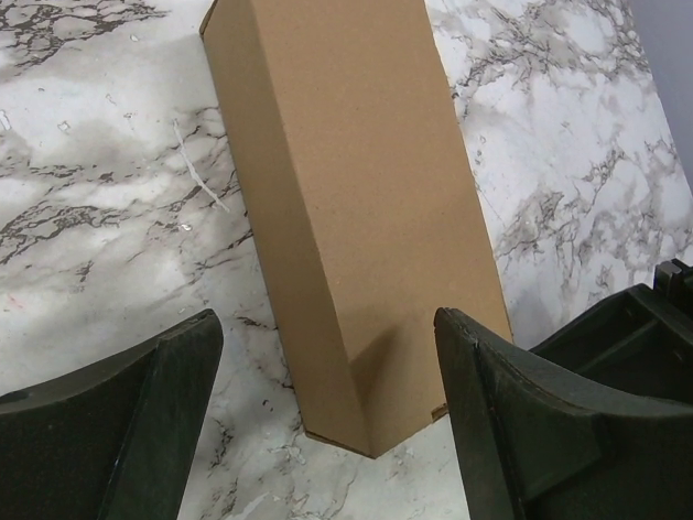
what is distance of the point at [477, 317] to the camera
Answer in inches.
7.3 in
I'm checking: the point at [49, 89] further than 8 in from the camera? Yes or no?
no
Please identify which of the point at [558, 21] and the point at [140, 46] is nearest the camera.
the point at [140, 46]
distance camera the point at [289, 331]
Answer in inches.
7.1 in
